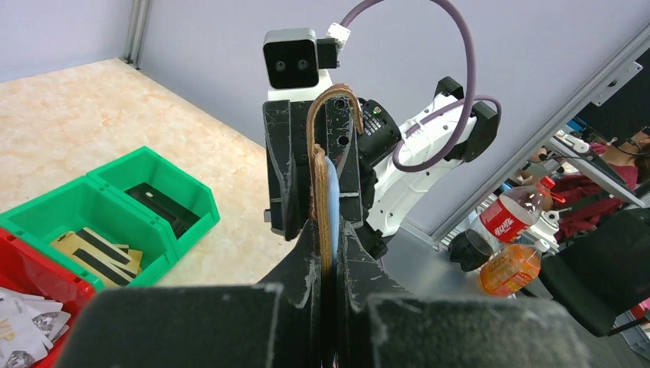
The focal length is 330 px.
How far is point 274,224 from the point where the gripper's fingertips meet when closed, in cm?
11.3

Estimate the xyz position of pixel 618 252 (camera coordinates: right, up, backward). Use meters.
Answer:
(1.977, -0.471, -2.248)

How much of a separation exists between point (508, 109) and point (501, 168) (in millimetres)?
155

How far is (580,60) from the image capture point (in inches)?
28.27

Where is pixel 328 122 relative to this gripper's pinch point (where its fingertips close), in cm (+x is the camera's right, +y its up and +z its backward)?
(-0.1, 6.5, -9.4)

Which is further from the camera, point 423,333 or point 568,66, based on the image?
point 568,66

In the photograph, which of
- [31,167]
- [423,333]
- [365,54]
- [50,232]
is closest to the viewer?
[423,333]

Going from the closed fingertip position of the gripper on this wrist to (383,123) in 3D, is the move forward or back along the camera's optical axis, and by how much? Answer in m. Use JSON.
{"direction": "forward", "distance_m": 0.198}

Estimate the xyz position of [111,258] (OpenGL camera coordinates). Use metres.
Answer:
(-0.318, -0.109, -0.477)

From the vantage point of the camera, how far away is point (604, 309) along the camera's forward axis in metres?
2.171

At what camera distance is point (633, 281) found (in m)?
2.157

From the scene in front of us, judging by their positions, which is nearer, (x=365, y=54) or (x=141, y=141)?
(x=141, y=141)

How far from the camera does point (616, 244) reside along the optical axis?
2.266 m

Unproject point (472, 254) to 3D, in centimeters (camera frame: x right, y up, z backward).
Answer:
(39.4, -19.4, -91.5)

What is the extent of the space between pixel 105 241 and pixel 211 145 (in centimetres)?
36.3

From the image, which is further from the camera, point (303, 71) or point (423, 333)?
point (303, 71)

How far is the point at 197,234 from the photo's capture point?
0.557 metres

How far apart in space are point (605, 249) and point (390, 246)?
2295mm

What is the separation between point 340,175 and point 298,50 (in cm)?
10.5

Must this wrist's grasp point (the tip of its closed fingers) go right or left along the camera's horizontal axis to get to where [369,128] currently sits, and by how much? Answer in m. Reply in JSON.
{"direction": "right", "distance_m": 0.040}

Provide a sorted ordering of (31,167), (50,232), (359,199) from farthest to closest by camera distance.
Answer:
(31,167) → (50,232) → (359,199)

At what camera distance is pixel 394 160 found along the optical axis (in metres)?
0.428

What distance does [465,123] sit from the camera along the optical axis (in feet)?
1.356

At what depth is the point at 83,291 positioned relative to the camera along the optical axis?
1.240 feet

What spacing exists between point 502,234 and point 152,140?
0.868m

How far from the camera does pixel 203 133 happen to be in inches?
32.40

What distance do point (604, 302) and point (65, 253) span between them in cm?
293.9
